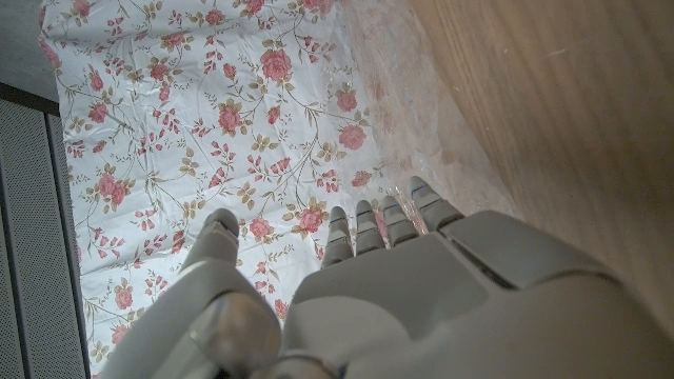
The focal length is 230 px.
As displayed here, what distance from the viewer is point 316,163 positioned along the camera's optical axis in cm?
58.8

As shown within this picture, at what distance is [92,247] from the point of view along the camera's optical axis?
2.076 ft

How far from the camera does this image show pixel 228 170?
62.3 centimetres

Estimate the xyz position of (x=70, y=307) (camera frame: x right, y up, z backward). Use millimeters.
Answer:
(-1312, -519, -1176)

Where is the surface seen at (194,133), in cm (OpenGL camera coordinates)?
(-37.0, 15.4, -63.2)

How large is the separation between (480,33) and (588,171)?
92mm

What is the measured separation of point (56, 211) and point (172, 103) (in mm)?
1155

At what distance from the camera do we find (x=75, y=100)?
0.698 m

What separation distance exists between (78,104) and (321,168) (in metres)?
0.757

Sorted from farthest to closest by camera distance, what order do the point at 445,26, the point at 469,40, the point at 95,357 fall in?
the point at 95,357, the point at 445,26, the point at 469,40

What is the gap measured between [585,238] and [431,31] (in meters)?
0.171

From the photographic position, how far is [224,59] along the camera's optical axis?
0.645m

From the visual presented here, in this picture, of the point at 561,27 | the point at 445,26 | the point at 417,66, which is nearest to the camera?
the point at 561,27

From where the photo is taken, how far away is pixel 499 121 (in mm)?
144

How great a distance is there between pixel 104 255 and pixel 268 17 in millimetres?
743

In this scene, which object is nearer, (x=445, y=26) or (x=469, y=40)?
(x=469, y=40)

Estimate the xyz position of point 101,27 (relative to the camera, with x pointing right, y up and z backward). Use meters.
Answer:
(-0.709, 0.475, -0.723)

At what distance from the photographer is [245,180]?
615 millimetres

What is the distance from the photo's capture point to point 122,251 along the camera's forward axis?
631 mm

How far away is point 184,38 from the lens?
668mm

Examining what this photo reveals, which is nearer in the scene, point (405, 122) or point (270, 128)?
point (405, 122)

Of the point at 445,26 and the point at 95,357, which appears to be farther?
the point at 95,357

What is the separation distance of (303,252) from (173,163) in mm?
420
